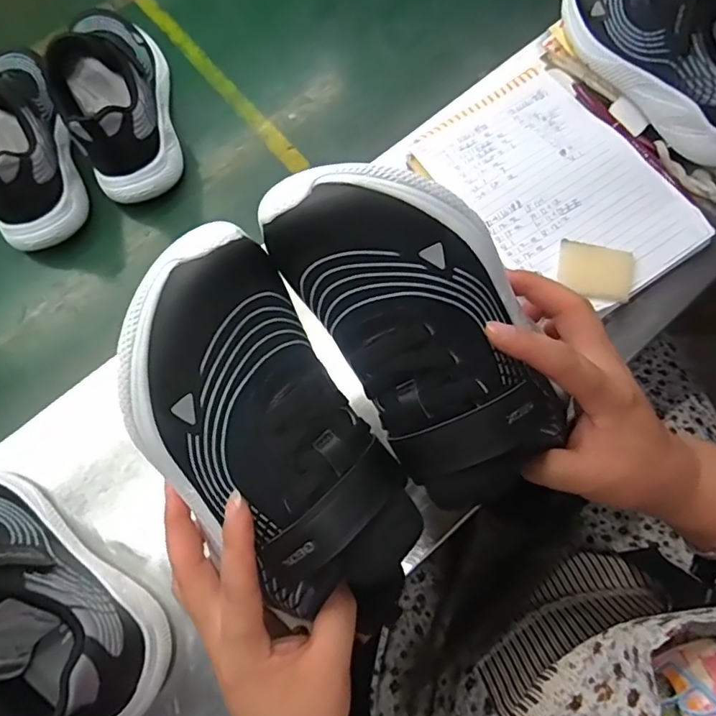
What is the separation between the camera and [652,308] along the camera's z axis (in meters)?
0.398

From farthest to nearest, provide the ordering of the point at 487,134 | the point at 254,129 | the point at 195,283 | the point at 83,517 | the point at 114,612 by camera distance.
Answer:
1. the point at 254,129
2. the point at 487,134
3. the point at 83,517
4. the point at 114,612
5. the point at 195,283

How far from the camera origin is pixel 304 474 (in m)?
0.243

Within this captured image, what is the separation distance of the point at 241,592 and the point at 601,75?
478 millimetres

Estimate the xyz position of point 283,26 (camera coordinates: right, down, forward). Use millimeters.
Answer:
(-81, -361, 549)

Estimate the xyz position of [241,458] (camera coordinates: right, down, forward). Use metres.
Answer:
(-0.052, 0.043, 0.241)

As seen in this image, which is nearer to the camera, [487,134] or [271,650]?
[271,650]

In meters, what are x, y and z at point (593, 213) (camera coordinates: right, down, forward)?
(0.186, -0.116, 0.409)

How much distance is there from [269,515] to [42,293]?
0.355 m

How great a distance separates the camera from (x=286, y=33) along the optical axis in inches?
21.45

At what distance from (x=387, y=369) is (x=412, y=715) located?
30.0 centimetres

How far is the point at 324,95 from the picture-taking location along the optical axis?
1.697 ft

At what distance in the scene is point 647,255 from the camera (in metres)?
0.400

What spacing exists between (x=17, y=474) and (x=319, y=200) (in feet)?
1.071

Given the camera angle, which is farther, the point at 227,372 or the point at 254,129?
the point at 254,129

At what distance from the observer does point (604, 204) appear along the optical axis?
0.410 m

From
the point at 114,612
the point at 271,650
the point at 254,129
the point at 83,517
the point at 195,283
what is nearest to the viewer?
the point at 195,283

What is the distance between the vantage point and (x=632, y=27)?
0.402 m

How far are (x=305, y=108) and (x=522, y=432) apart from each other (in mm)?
405

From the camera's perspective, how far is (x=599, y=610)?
0.384 metres

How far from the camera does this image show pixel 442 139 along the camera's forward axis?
44.3cm

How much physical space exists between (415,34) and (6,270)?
1.520ft
